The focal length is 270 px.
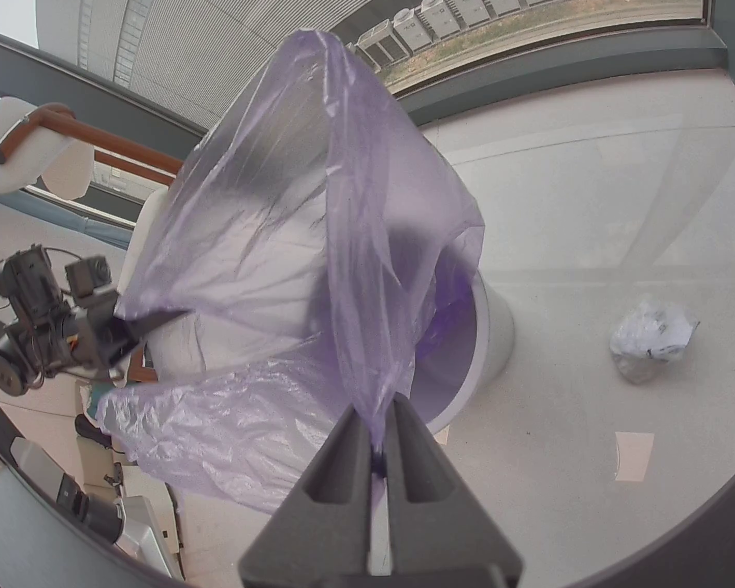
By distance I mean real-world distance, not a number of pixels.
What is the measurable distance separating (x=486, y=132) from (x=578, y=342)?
0.421 meters

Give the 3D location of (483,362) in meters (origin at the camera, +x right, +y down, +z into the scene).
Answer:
(0.085, 0.052, 0.188)

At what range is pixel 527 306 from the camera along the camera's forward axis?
376 millimetres

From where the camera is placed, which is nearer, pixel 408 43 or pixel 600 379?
pixel 600 379

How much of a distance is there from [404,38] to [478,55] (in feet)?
0.558

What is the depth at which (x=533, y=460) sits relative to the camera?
0.330 m

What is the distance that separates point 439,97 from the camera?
0.478m

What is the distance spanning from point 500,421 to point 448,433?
0.093m

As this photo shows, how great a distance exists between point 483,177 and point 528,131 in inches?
4.96

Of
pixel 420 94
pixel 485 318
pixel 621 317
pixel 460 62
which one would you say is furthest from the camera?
pixel 420 94

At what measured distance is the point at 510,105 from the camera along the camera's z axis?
1.370ft

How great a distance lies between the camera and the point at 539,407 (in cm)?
34.1

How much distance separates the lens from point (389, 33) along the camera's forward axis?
0.423m

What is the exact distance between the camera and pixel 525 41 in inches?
13.26

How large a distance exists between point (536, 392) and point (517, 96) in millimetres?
549

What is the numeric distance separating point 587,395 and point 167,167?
0.740 metres

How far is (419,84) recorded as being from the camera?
52.0cm

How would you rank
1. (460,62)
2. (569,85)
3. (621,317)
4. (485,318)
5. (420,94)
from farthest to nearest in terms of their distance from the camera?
(420,94) > (460,62) > (569,85) > (621,317) > (485,318)

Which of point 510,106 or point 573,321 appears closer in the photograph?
point 573,321

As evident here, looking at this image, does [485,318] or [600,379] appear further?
[600,379]

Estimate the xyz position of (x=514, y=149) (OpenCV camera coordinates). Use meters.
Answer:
(0.271, -0.261, 0.410)

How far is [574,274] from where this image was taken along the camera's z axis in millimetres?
332

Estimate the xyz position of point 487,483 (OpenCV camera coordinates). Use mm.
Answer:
(187, 309, 367)
